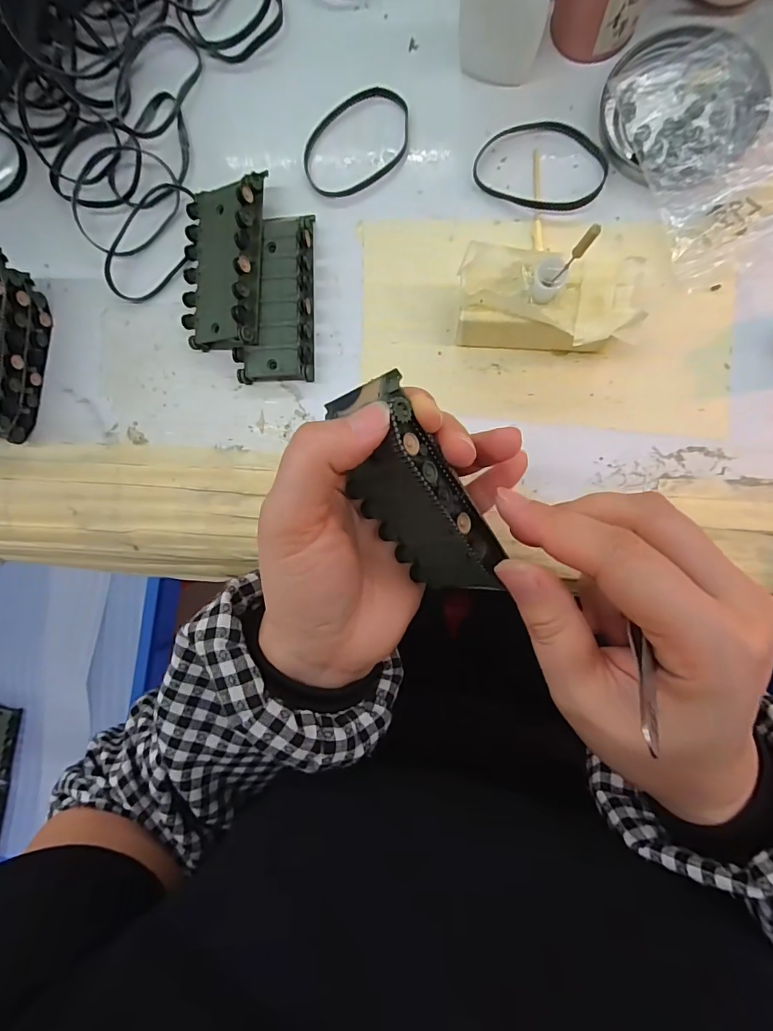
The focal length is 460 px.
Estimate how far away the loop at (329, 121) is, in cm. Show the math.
Opposite edges: (356, 93), (356, 194)
Physical size ≈ 5.8 cm
Apparent size = 194 - 93 = 101 px
Depth = focal length * physical size / apparent size = 460 * 5.8 / 101 = 26.4 cm
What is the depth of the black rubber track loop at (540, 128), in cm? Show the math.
Opposite edges: (472, 166), (608, 166)
Physical size ≈ 7.4 cm
Apparent size = 608 - 472 = 136 px
Depth = focal length * physical size / apparent size = 460 * 7.4 / 136 = 25.0 cm
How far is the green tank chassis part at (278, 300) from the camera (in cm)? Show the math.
Opposite edges: (273, 218), (273, 381)
Physical size ≈ 9.3 cm
Apparent size = 381 - 218 = 163 px
Depth = focal length * physical size / apparent size = 460 * 9.3 / 163 = 26.2 cm
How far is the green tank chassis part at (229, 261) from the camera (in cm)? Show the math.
Opposite edges: (245, 175), (236, 350)
Physical size ≈ 10.0 cm
Apparent size = sqrt((245 - 236)^2 + (350 - 175)^2) = 175 px
Depth = focal length * physical size / apparent size = 460 * 10.0 / 175 = 26.3 cm
